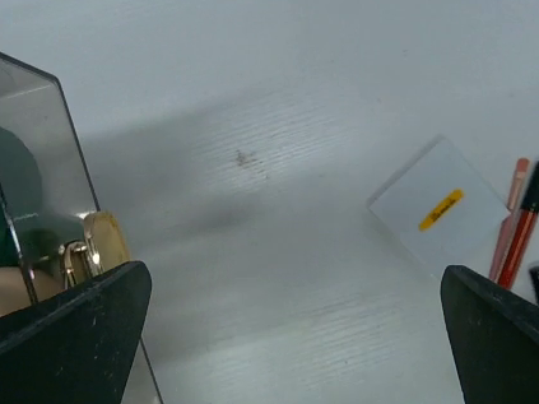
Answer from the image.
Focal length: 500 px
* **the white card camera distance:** 14.4 inches.
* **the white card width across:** 2.9 inches.
